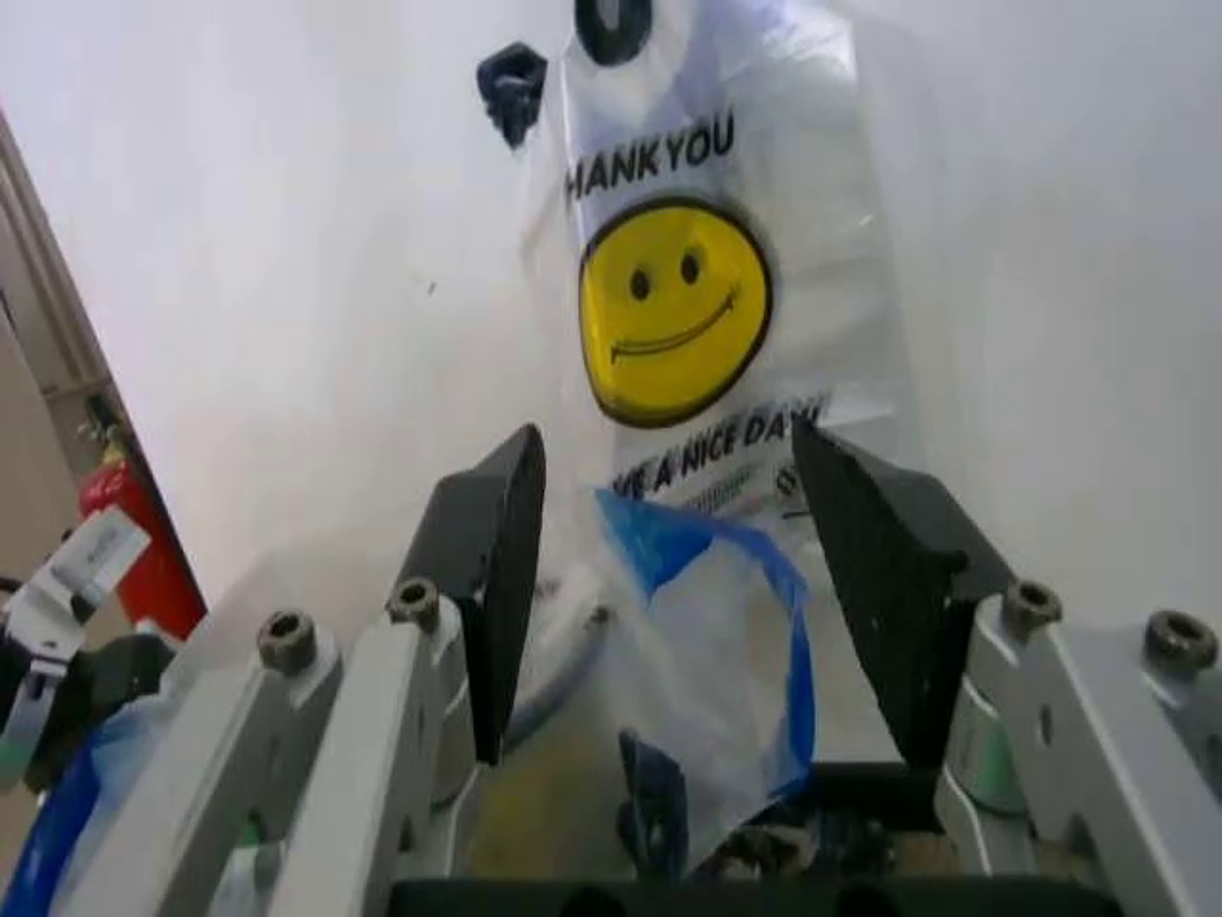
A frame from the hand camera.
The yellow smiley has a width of 14.0 cm.
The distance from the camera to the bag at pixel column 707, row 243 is 44.0 cm.
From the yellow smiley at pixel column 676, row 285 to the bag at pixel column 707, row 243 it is 3.3 cm.
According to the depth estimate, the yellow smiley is 43.4 cm from the camera.
